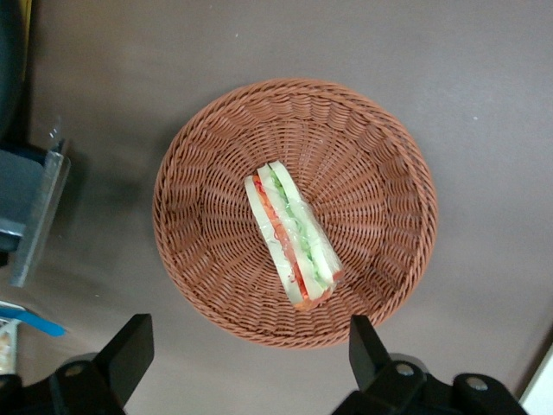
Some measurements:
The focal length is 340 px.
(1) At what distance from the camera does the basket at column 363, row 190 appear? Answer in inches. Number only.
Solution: 14.5
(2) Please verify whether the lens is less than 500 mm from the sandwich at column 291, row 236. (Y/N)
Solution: Y
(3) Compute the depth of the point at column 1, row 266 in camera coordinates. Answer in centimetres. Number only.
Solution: 42.3
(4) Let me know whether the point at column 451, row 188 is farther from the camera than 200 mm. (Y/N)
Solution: Y
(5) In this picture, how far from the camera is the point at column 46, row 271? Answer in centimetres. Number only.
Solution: 45.1
